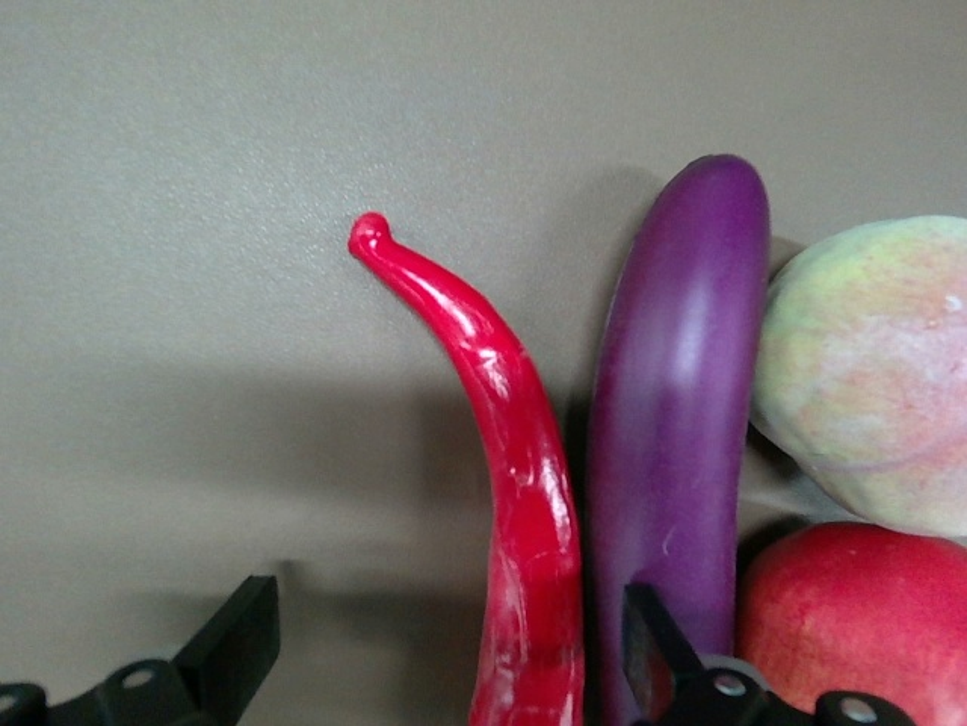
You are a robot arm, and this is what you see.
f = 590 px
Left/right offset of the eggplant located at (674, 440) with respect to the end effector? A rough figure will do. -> The side-to-side move that centers the gripper on the eggplant located at (674, 440) is 6 cm to the right.
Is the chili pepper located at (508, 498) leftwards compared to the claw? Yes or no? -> no
